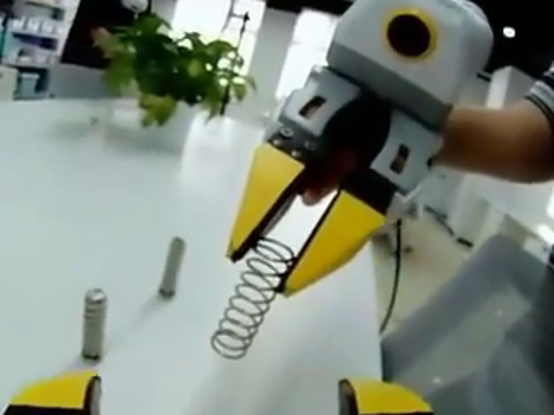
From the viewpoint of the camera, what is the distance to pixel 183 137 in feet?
2.768

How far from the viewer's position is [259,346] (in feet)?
0.947

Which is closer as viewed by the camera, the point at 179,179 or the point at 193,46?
the point at 179,179

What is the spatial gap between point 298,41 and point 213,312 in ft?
16.925

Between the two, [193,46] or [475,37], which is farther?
[193,46]

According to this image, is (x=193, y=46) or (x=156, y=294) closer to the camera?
(x=156, y=294)

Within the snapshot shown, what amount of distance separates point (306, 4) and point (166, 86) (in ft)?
15.946

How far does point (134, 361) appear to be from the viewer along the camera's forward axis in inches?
8.79

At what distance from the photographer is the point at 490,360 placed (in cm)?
24.1

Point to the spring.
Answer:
(249, 297)

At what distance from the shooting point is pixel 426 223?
4546 millimetres

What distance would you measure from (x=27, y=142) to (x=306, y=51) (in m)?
4.790

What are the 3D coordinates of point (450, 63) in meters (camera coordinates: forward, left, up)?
(0.160, -0.092, 0.074)

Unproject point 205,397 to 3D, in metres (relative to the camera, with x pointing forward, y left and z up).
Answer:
(0.217, 0.046, -0.131)

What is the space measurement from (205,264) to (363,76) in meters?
0.278

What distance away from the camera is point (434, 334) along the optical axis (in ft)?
1.034

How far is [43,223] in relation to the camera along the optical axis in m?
0.347

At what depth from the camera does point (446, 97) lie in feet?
0.561
